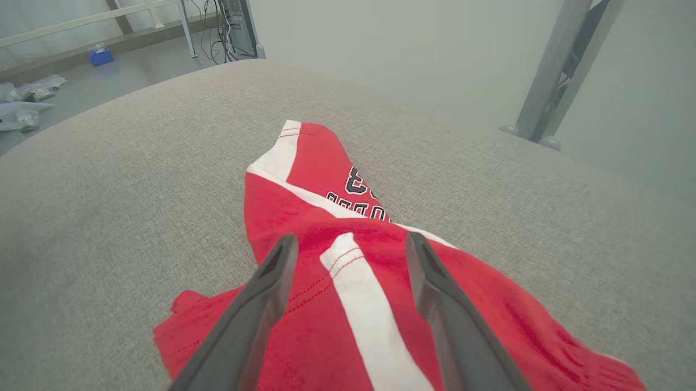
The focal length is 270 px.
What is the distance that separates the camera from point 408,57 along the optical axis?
2.054ft

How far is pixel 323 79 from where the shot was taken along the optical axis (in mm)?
432

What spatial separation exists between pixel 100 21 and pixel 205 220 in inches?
91.87

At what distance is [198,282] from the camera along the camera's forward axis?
0.165m

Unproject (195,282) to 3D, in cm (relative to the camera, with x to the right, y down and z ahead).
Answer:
(-9.4, 5.4, 16.5)

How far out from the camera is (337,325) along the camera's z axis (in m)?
0.115

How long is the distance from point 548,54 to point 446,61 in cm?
18.7

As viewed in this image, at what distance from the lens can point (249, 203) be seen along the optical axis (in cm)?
17.9

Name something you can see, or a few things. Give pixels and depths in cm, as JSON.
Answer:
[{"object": "garment", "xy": [327, 216], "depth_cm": 15.8}]

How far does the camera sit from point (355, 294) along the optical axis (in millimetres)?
119

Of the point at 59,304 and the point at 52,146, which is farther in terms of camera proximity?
the point at 52,146

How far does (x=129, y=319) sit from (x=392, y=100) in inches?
13.60

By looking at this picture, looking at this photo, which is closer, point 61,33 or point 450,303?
point 450,303

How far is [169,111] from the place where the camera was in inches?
13.88

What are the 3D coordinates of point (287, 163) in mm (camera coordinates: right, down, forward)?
(-48, -25, 219)

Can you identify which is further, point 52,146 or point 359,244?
point 52,146

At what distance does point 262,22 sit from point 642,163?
111.5cm

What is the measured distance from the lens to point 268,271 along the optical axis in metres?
0.083
